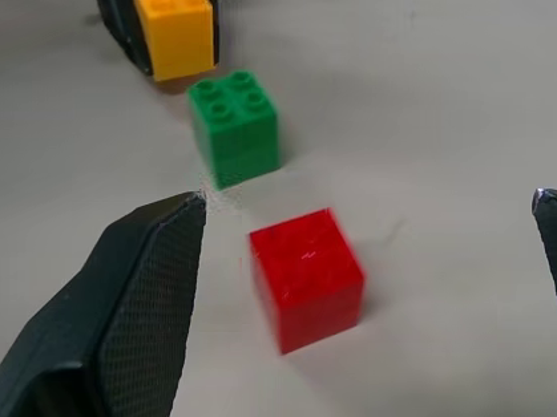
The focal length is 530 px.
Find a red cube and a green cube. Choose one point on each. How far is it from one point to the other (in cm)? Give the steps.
Red cube: at (307, 274), depth ≈ 15.9 cm
Green cube: at (237, 130), depth ≈ 20.8 cm
Difference in the image plane ≈ 5.4 cm
Depth difference = 20.8 - 15.9 = 4.9 cm
Total distance = sqrt(difference in the image plane^2 + depth difference^2) = sqrt(5.4^2 + 4.9^2) = 7.3 cm
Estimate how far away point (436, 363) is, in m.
0.175
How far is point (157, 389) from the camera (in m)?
0.073
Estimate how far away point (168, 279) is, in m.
0.079
